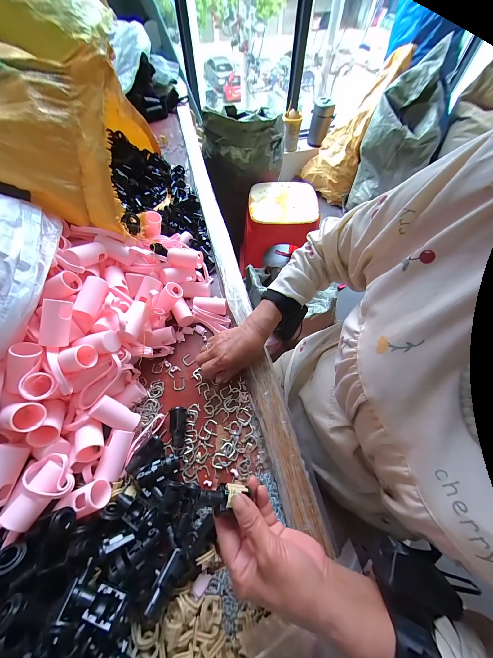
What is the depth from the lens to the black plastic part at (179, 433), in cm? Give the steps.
Edge pixels: (177, 406), (177, 454)
True span across the view: about 7.3 cm
Span in the image = 454 - 406 = 48 px
Focal length: about 230 px
Depth = focal length * true span / span in the image = 230 * 7.3 / 48 = 35.0 cm
